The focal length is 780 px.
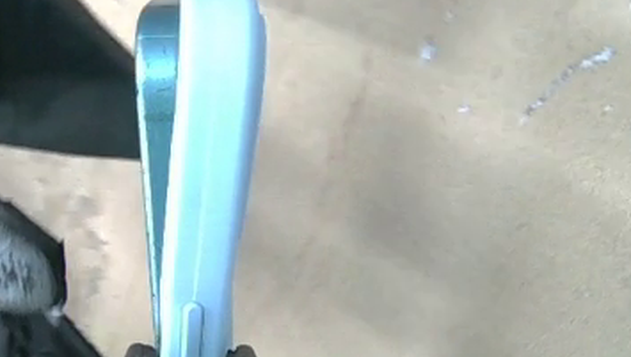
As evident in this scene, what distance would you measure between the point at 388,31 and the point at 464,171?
0.053m

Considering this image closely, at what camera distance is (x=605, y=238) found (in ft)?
0.710

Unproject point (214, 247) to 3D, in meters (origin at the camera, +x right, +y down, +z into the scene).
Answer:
(-0.016, 0.011, 0.117)

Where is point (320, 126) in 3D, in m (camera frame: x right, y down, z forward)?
(0.001, -0.018, 0.288)

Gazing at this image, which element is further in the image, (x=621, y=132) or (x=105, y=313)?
(x=105, y=313)

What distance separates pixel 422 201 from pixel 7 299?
0.152 meters

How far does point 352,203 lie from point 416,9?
0.068 meters

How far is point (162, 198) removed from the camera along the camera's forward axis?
0.389 feet

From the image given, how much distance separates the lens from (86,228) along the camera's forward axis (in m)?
0.426

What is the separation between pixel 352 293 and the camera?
11.13 inches

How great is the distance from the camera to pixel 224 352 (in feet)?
0.404

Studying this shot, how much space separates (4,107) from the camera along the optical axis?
8.63 inches

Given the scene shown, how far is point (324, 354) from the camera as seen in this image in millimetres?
295

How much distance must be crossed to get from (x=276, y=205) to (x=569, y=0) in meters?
0.132

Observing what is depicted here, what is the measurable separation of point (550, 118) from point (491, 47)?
28 millimetres

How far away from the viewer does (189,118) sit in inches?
4.38

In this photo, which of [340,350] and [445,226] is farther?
[340,350]

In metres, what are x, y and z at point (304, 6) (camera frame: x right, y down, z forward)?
(-0.005, -0.061, 0.290)

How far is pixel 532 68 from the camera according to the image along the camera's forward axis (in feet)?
0.750

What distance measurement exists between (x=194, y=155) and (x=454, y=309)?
15.8 centimetres

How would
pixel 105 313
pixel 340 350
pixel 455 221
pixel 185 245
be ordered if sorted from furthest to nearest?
pixel 105 313 → pixel 340 350 → pixel 455 221 → pixel 185 245

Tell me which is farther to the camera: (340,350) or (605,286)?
(340,350)

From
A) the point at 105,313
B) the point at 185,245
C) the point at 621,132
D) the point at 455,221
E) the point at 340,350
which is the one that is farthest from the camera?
the point at 105,313
